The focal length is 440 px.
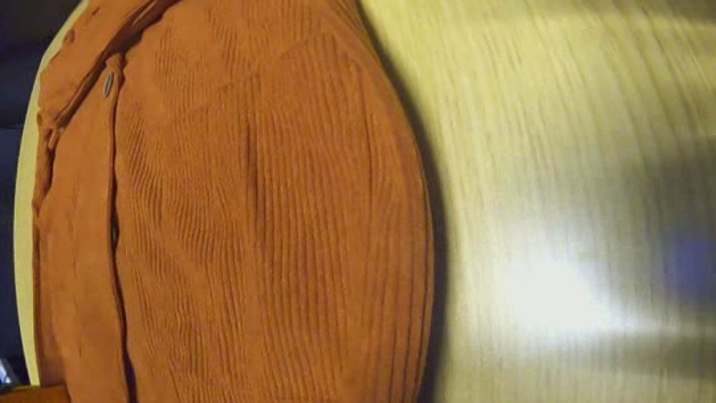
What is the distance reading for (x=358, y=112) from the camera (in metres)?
0.132

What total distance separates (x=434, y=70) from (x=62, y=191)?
33.9 cm

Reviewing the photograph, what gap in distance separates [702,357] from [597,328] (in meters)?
0.031

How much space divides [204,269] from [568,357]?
0.136m

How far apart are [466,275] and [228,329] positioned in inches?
3.62

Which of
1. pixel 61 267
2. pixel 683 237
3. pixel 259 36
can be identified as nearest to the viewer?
pixel 683 237

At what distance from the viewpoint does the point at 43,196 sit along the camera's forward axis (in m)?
0.380

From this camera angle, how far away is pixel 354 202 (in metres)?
0.127

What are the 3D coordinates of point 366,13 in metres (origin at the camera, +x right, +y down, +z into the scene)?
(0.003, -0.084, 0.152)

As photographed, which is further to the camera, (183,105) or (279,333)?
(183,105)

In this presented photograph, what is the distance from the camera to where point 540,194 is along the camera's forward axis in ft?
0.351

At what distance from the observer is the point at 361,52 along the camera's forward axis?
0.449ft

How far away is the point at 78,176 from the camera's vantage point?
28.4 cm

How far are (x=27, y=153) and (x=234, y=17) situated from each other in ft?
1.979

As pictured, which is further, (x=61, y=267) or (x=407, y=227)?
(x=61, y=267)

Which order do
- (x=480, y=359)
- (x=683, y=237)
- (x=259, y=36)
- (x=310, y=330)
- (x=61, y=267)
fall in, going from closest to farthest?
(x=683, y=237) < (x=480, y=359) < (x=310, y=330) < (x=259, y=36) < (x=61, y=267)

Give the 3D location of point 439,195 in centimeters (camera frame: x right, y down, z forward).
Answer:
(2.4, -0.3, 12.3)

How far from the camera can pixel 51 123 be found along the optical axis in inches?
14.28

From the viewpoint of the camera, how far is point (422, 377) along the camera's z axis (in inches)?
4.32

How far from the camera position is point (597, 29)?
102 millimetres

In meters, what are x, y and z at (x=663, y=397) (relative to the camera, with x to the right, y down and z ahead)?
(0.078, 0.049, 0.076)

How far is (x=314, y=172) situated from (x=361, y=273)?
0.133ft

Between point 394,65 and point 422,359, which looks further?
point 394,65
